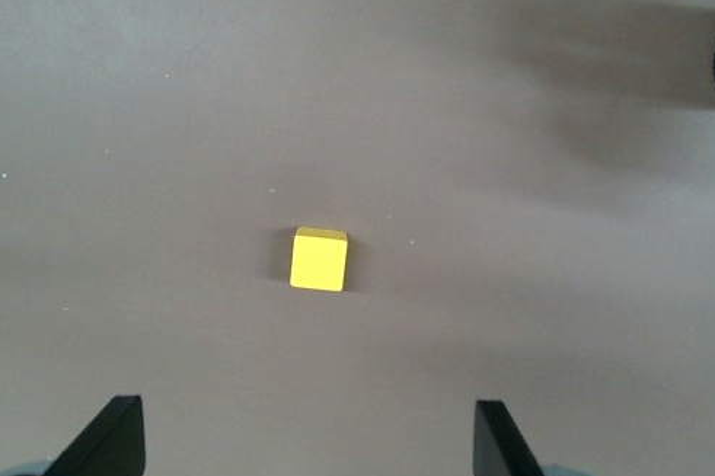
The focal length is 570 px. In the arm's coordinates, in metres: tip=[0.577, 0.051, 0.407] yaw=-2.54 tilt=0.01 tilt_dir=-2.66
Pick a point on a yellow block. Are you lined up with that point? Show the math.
Yellow block: at (321, 249)
Where the gripper would land: (331, 220)
Offset right in the picture ≈ -0.010 m
Offset up in the picture ≈ -0.020 m
Picture right, in the arm's axes = (cos(yaw), sin(yaw)) = (cos(-2.54), sin(-2.54)) = (-0.824, -0.566)
Picture up, in the arm's axes = (-sin(yaw), cos(yaw)) = (0.566, -0.824)
Move = offset right × picture right + offset up × picture up = -0.010 × (-0.824, -0.566) + (-0.020) × (0.566, -0.824) = (-0.003, 0.022) m
Goal = tip + move = (0.577, 0.051) + (-0.003, 0.022) = (0.574, 0.073) m
Length of the move = √((-0.003)² + 0.022²) = 0.022 m
Lined up (within 0.02 m)? 0.022 ≥ 0.02, so no
